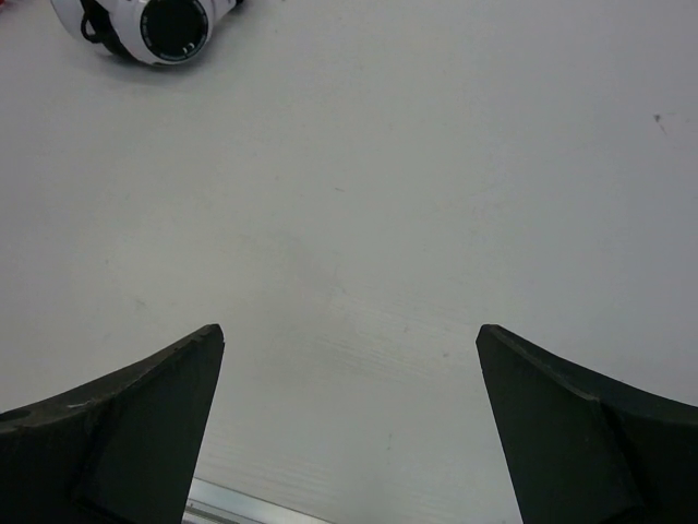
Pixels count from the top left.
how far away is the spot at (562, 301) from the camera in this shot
approximately 375 millimetres
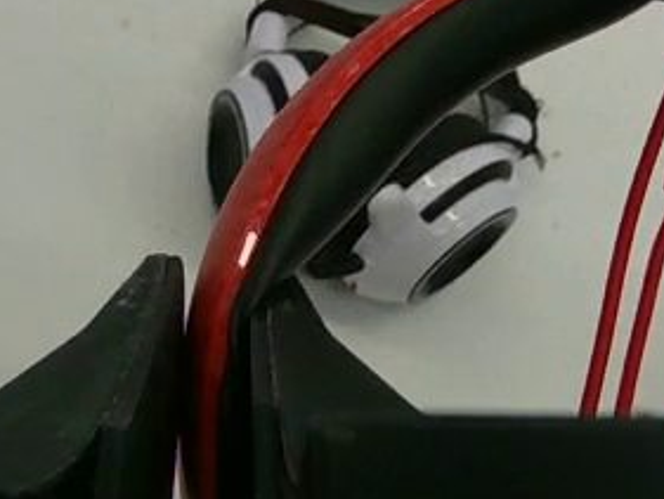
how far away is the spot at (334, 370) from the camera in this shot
approximately 98 millimetres
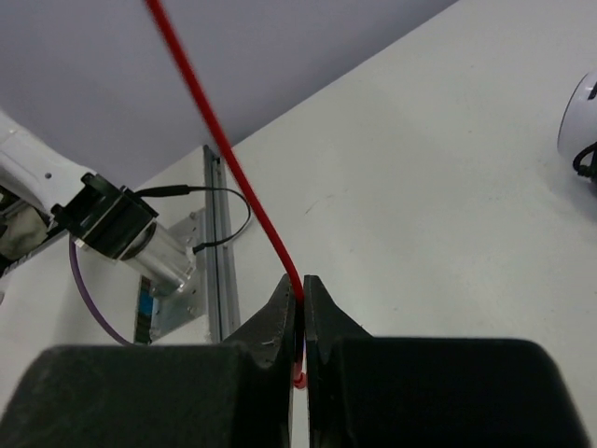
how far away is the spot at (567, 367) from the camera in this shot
approximately 242 millimetres
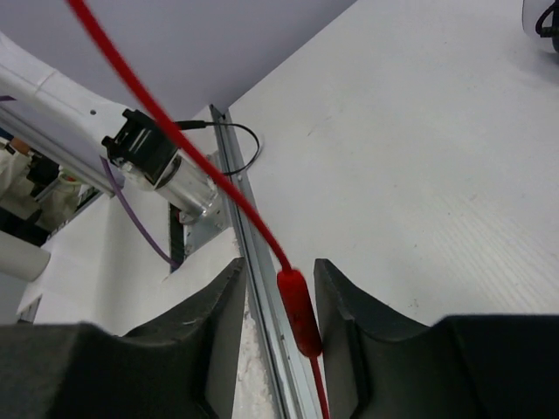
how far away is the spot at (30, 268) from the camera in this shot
approximately 787 millimetres
